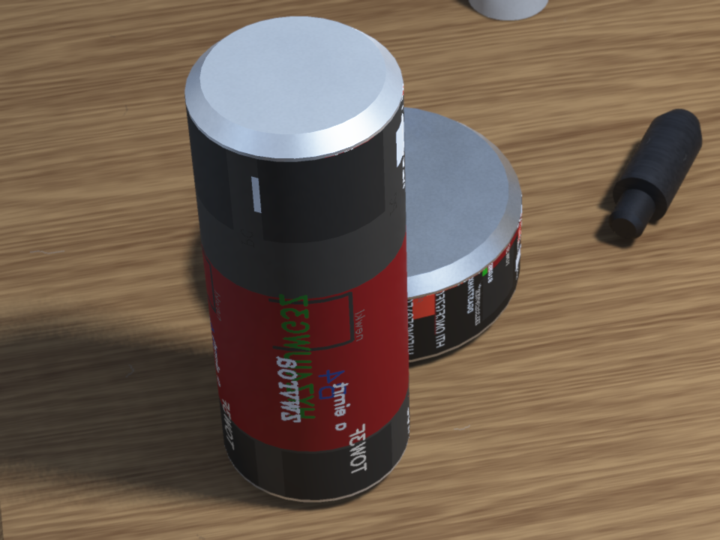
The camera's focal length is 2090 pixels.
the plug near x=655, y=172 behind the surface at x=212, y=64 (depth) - 5.6 inches
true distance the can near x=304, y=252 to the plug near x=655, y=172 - 7.0 inches
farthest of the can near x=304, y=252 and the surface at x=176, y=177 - the surface at x=176, y=177
